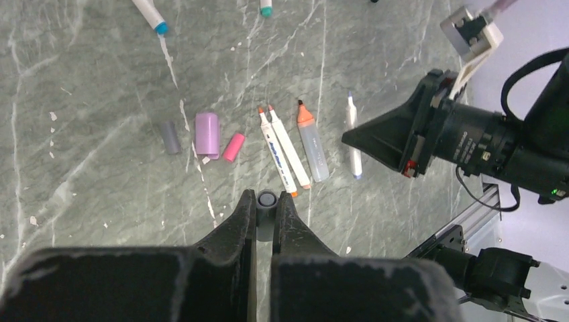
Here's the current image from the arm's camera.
As the crow flies, the pink cap at pixel 233,146 to the small dark cap at pixel 268,198 is 7.1 in.
To grasp the purple cap at pixel 207,135, the gripper must open about 1.0 in.
The estimated length of the purple cap at pixel 207,135 is 1.7 in.
From the purple cap at pixel 207,135 to the grey cap at pixel 170,137 it is 1.3 in.
